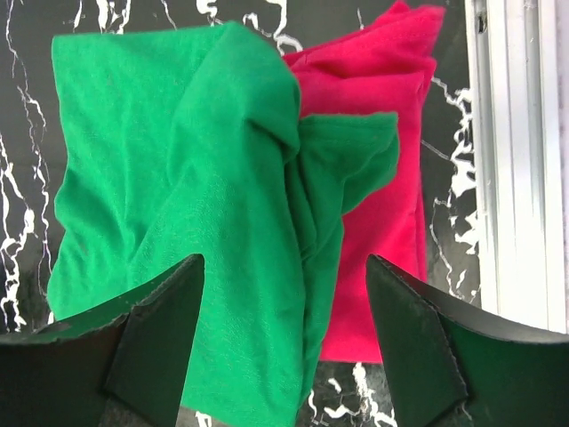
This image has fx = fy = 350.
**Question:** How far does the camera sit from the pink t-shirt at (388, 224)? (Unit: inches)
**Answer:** Around 8.0 inches.

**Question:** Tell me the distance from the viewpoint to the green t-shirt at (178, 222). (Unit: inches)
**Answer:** Roughly 7.2 inches.

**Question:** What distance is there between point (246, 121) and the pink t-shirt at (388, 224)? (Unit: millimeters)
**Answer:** ~117 millimeters

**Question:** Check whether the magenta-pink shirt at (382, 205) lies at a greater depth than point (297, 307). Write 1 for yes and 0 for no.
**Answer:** 1

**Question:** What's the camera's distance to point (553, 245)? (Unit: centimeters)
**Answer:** Approximately 21.4 centimeters.

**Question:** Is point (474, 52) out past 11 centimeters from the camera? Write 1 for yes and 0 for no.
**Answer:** 1

